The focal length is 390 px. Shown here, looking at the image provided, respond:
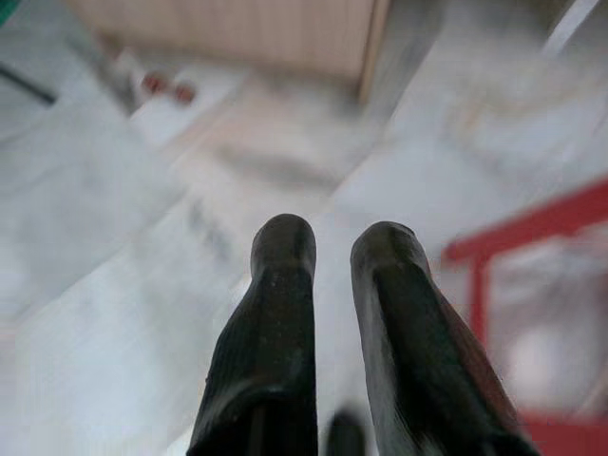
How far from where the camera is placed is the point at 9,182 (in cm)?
80.4

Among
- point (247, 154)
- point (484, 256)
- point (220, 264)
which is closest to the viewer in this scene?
point (484, 256)

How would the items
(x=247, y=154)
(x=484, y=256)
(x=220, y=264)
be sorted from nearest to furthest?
(x=484, y=256) < (x=220, y=264) < (x=247, y=154)

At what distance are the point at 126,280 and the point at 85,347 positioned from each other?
0.418 feet

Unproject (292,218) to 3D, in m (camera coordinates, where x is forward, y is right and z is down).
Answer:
(0.110, -0.004, -0.002)

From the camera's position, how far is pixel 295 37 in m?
0.67

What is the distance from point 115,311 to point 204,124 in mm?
408

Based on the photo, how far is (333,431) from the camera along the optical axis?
1.991 feet

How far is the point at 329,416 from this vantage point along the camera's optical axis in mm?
615

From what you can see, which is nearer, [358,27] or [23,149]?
[358,27]

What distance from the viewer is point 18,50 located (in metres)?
0.88

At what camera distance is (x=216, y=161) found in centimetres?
78.4

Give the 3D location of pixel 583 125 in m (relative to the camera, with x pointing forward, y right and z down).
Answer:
(0.810, 0.589, -0.216)

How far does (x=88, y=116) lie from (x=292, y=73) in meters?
0.45

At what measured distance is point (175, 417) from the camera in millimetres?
619

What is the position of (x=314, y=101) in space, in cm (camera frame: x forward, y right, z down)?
(83.0, 1.8, -27.3)

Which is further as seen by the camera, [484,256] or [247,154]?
[247,154]

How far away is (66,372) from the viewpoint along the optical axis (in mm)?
645

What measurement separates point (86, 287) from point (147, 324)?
144mm

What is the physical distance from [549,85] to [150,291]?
3.044 feet

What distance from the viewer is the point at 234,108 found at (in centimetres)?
82.4

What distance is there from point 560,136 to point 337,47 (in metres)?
0.51
